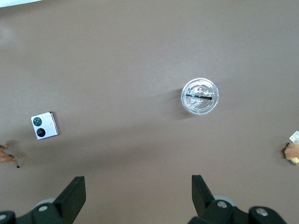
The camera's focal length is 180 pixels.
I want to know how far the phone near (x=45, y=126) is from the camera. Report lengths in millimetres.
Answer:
~636mm
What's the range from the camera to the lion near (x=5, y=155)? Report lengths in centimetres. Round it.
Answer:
~63cm
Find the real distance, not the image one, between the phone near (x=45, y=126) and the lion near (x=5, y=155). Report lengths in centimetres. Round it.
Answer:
~17cm
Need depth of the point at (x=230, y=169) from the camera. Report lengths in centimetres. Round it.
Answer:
~63cm
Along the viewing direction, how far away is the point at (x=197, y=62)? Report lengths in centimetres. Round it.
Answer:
~60cm
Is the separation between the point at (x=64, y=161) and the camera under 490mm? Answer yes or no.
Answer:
no
